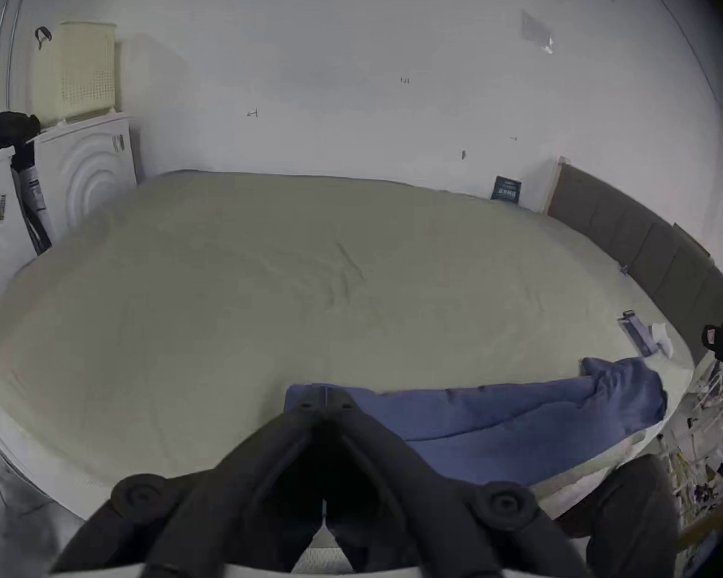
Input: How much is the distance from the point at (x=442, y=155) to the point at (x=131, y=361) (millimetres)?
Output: Around 1312 mm.
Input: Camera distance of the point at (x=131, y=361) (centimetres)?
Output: Around 24 cm.
